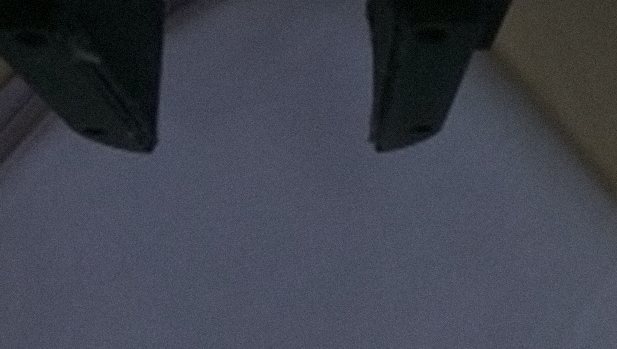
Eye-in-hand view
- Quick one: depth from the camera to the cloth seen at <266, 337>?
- 8.6 in
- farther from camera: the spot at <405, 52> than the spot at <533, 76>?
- no
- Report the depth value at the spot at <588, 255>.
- 9.5 in
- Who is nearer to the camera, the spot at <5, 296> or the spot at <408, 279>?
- the spot at <5, 296>
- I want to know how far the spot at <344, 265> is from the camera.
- 8.4 in
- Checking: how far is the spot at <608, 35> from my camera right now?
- 8.3 in
